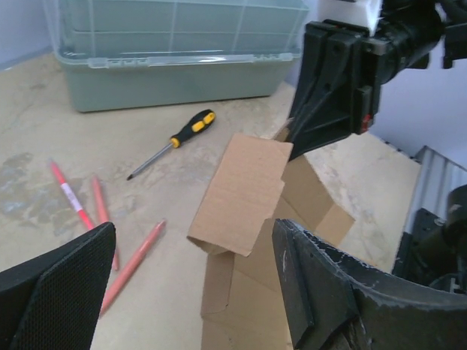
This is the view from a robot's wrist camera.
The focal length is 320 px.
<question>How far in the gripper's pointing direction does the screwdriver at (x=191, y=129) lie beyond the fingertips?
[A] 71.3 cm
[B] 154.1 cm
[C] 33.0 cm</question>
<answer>C</answer>
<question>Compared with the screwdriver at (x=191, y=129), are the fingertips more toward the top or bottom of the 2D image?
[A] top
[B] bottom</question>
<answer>B</answer>
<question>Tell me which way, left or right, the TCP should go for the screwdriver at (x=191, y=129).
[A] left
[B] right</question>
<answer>A</answer>
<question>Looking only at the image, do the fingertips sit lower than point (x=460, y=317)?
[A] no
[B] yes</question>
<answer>A</answer>
